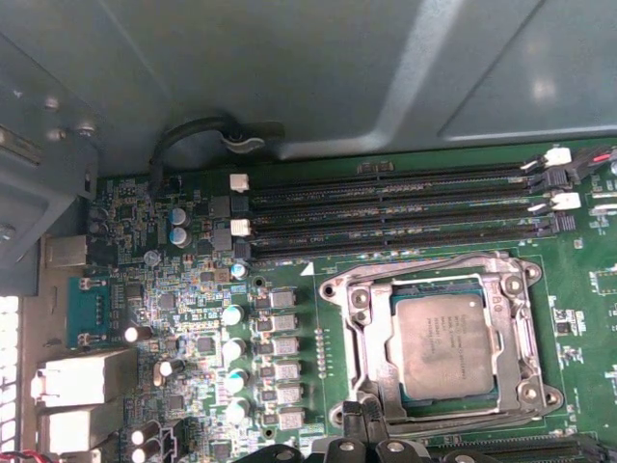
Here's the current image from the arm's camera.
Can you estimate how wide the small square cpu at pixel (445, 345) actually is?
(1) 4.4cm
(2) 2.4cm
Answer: (1)
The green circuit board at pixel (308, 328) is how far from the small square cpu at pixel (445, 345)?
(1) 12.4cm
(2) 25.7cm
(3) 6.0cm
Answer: (3)
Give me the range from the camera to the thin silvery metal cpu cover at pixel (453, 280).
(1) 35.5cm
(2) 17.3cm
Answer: (2)
